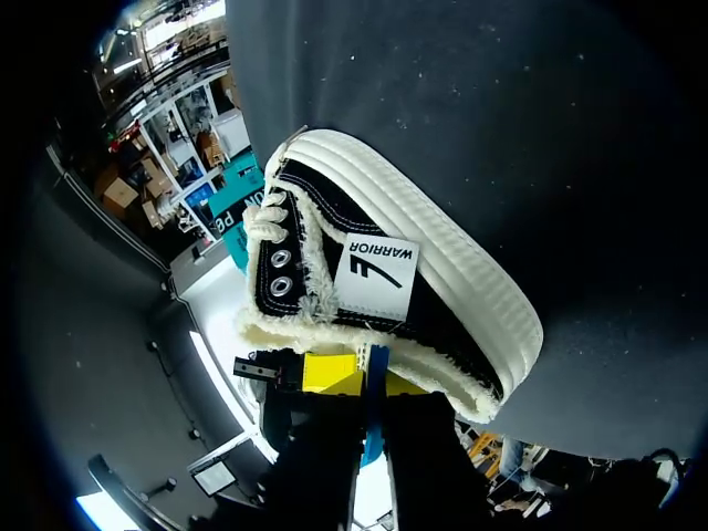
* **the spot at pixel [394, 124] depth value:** 101mm
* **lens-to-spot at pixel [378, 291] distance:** 101mm
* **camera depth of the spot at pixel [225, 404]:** 2249mm
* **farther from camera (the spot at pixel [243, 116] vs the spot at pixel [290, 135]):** the spot at pixel [243, 116]
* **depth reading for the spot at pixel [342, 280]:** 105mm
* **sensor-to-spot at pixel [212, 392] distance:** 2262mm
